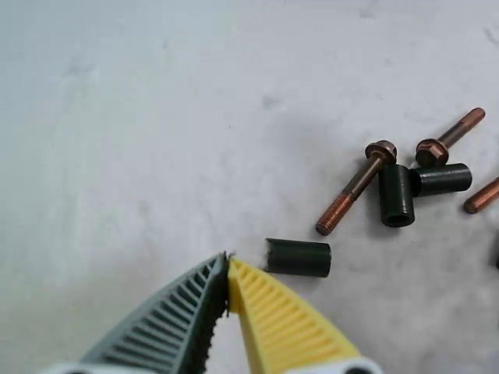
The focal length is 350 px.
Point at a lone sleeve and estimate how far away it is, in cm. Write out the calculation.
Location: (299, 258)
Endpoints: (266, 255), (331, 261)
Apparent size = sqrt((331 - 266)**2 + (261 - 255)**2) = 65 px
True size ~ 3.3 cm
Depth = focal length * true size / apparent size = 350 * 3.3 / 65 = 17.8 cm
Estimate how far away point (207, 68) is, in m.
0.27
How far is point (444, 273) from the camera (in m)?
0.19
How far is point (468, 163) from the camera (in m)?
0.23
